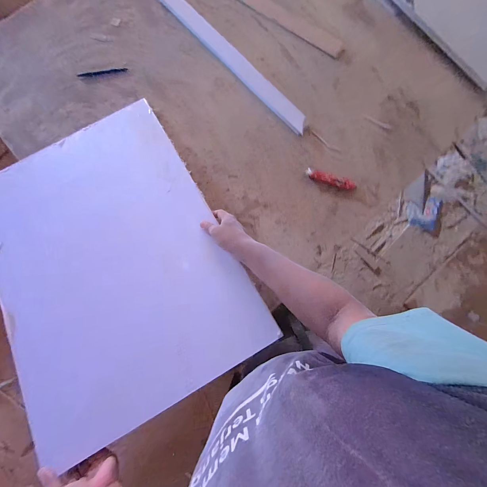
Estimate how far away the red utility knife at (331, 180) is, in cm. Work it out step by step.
Edges: (306, 172), (355, 188)
Real size across the line of sight ≈ 14.8 cm
Size in the image = √((355 - 306)² + (188 - 172)²) = 52 px
Focal length ≈ 240 px
Distance = focal length · real size / size in the image = 240 · 14.8 / 52 = 68.3 cm
